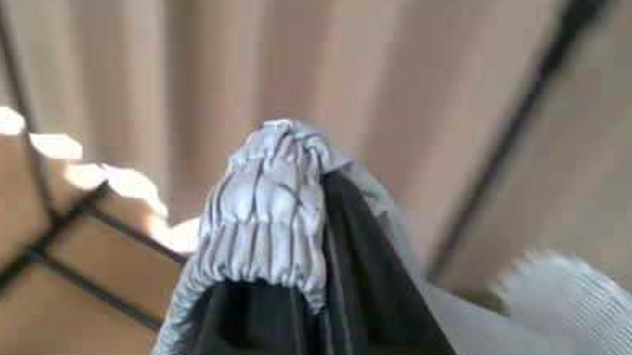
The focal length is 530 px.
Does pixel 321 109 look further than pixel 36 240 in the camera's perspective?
No

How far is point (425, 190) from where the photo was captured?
0.84 meters

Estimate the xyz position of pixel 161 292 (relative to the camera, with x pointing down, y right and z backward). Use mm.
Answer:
(227, -304, -1002)

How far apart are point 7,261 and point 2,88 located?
1.260 ft

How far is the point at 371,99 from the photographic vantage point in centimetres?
77.7

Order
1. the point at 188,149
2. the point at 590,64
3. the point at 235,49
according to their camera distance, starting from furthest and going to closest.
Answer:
the point at 188,149
the point at 235,49
the point at 590,64

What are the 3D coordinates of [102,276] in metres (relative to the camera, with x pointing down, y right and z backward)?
(0.197, -0.424, -1.004)

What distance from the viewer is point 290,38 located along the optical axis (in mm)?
746

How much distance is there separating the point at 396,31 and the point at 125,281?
69.0 cm

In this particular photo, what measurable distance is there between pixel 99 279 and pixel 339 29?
2.206ft

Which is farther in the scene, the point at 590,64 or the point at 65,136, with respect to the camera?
the point at 65,136

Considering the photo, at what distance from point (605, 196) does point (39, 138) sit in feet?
3.54

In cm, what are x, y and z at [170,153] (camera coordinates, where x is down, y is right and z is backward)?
(-4.7, -28.1, -100.3)

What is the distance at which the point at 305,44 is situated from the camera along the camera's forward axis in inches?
29.09

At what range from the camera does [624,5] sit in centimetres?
58.3

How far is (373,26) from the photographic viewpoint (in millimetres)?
698

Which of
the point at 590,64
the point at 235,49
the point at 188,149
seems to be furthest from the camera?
the point at 188,149

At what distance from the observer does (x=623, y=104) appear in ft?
2.11

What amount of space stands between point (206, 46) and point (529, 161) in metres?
0.49

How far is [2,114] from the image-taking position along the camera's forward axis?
115.8 cm

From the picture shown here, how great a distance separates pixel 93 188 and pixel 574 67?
37.62 inches

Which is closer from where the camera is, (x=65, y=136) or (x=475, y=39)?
(x=475, y=39)

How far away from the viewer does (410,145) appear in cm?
80.1
